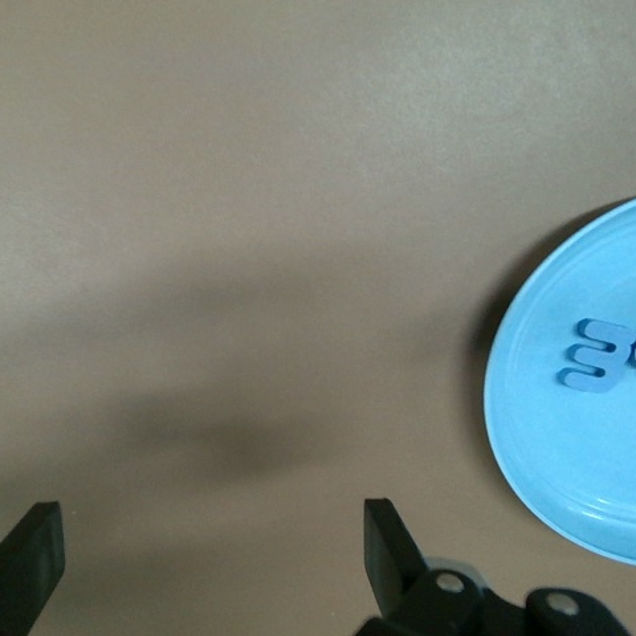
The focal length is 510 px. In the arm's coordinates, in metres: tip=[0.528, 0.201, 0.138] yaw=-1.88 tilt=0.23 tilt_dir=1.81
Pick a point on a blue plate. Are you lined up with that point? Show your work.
Blue plate: at (577, 391)
Where the gripper would land: (274, 365)
Offset right in the image: about 0.163 m
Offset up in the image: about -0.007 m
Image right, in the arm's axes = (cos(yaw), sin(yaw)) = (cos(-1.88), sin(-1.88)) = (-0.304, -0.953)
Image up, in the arm's axes = (-sin(yaw), cos(yaw)) = (0.953, -0.304)
Move = offset right * image right + offset up * image up = 0.163 * (-0.304, -0.953) + (-0.007) * (0.953, -0.304) = (-0.056, -0.153) m
New position = tip + move = (0.528, 0.201) + (-0.056, -0.153) = (0.472, 0.048) m
Distance to move = sqrt((-0.056)^2 + (-0.153)^2) = 0.163 m
Lined up (within 0.02 m)? 0.163 >= 0.02, so no
